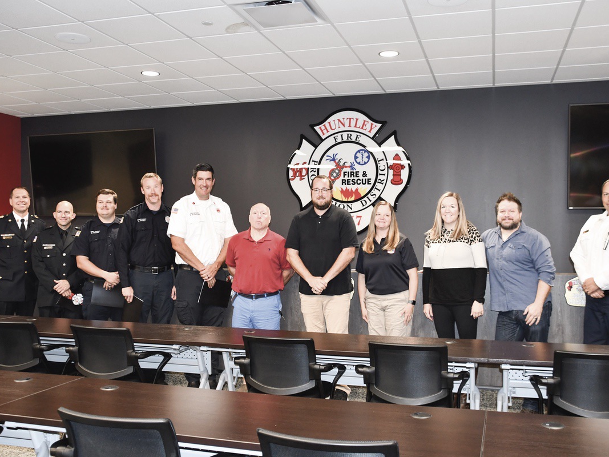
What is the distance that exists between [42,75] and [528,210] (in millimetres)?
5599

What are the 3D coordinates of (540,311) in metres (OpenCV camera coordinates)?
(1.68, 0.59, 4.00)

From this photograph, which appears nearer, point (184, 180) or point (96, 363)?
point (96, 363)

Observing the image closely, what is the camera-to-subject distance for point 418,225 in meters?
6.96

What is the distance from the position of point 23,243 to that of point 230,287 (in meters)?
2.46

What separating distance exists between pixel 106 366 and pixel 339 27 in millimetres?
3127

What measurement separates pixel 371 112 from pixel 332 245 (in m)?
2.98

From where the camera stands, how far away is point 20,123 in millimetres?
8541

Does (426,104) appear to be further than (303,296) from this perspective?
Yes

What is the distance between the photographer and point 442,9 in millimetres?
4217

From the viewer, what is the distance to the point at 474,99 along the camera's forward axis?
664cm

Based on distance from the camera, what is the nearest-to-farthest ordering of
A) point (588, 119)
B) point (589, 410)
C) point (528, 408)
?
point (589, 410) < point (528, 408) < point (588, 119)

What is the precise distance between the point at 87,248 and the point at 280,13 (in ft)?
8.81

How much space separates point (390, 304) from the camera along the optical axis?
4433mm

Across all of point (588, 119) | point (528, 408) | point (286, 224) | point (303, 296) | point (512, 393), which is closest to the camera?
point (512, 393)

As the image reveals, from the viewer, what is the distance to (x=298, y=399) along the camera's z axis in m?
2.30

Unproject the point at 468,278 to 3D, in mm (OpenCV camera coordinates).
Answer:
(1214, 369, 4161)

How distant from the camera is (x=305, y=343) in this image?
2946mm

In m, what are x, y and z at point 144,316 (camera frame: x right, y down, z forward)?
(-1.47, 0.80, 5.25)

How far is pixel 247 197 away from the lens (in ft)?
25.0

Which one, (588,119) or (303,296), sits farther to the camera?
(588,119)

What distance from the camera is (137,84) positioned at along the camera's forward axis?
6540 mm

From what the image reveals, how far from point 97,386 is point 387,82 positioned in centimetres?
493
